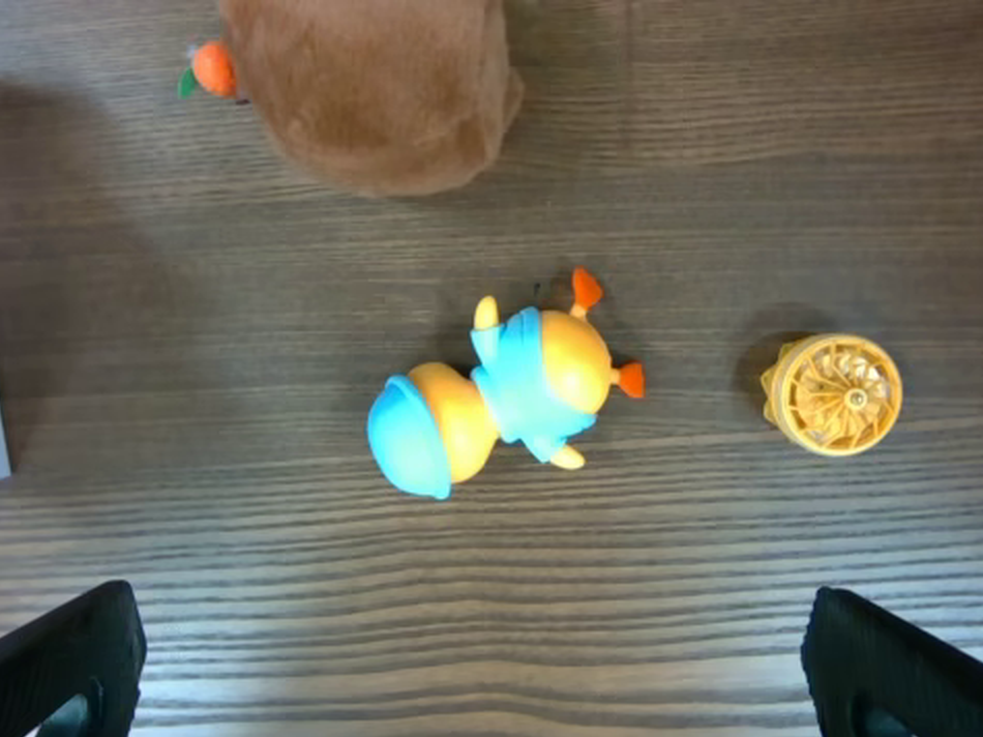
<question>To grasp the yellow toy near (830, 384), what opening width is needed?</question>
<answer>5.4 centimeters</answer>
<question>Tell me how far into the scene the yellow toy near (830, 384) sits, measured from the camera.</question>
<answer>27.3 centimeters</answer>
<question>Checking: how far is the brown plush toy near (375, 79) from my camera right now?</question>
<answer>21.1 centimeters</answer>
